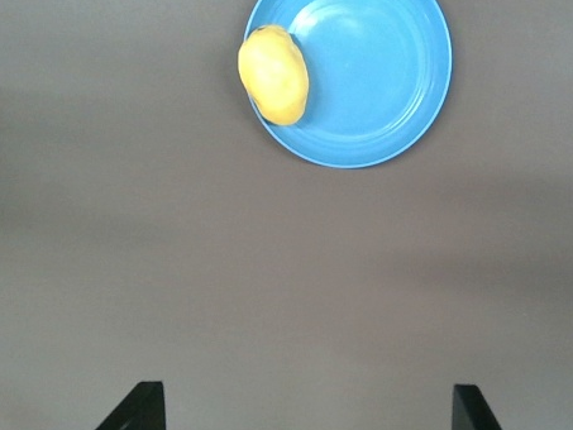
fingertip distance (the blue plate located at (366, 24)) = 0.40 metres.
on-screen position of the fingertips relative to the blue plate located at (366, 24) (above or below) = Below.
